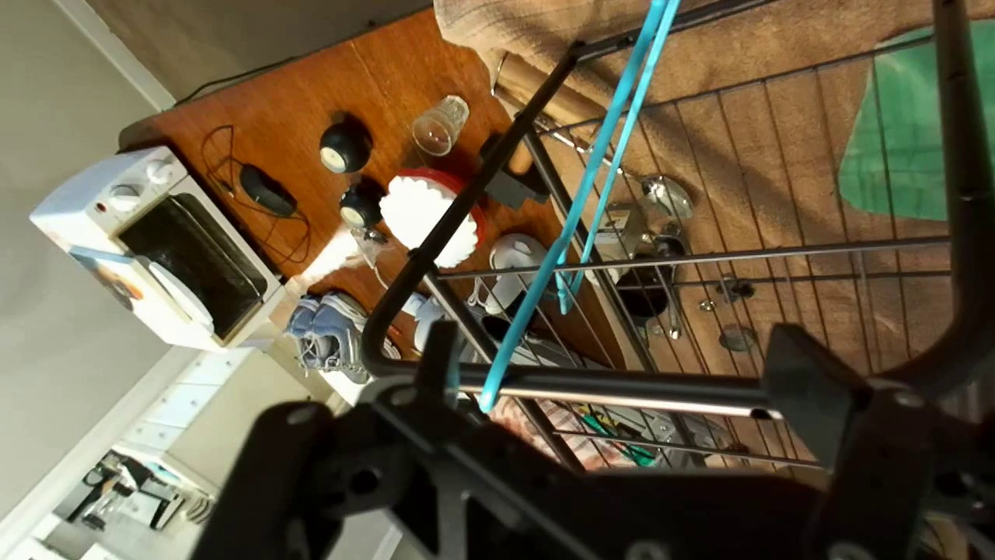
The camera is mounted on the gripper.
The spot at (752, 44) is 1.7 cm above the table.
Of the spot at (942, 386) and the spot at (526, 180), the spot at (526, 180) is lower.
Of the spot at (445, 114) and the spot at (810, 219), the spot at (445, 114) is higher.
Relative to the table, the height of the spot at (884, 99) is 1.8 cm.
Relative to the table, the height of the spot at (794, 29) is 1.9 cm.
